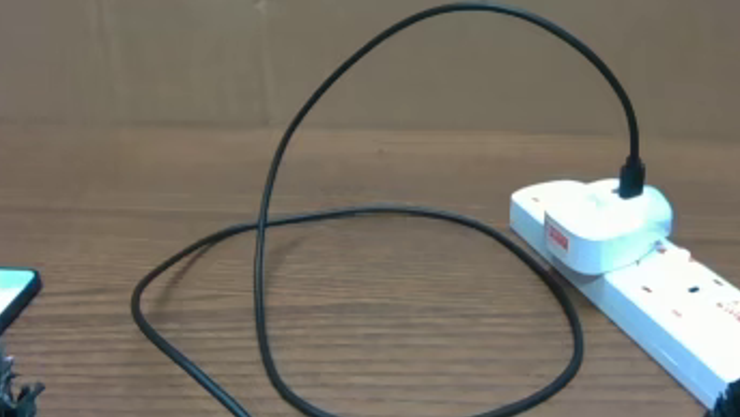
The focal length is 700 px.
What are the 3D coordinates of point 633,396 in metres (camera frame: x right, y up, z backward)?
(0.128, -0.091, -0.344)

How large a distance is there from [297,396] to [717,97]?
446 mm

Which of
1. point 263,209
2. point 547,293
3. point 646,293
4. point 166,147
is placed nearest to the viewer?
point 646,293

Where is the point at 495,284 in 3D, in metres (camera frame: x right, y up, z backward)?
(0.076, -0.045, -0.425)

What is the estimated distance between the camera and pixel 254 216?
0.51 metres

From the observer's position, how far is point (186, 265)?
45.5 centimetres

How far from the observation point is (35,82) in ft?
2.17

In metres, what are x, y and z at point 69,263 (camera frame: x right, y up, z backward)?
(-0.195, -0.035, -0.461)

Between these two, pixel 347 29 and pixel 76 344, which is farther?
pixel 347 29

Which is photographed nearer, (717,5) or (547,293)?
(547,293)

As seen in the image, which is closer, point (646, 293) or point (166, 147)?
point (646, 293)

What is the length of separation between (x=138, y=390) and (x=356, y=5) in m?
0.36

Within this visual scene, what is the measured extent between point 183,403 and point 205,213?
0.616 ft

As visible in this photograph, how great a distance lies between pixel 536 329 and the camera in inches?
15.31

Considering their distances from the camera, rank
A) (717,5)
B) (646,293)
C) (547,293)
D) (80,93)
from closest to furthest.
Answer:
(646,293)
(547,293)
(717,5)
(80,93)

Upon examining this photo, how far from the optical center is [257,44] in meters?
0.61

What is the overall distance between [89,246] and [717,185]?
18.01 inches

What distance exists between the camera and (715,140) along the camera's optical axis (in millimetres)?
593

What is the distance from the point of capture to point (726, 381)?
31.9 cm

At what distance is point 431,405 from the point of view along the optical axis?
13.56 inches

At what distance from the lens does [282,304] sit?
41.5cm

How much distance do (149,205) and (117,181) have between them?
0.05 meters

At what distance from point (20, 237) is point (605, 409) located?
394 millimetres
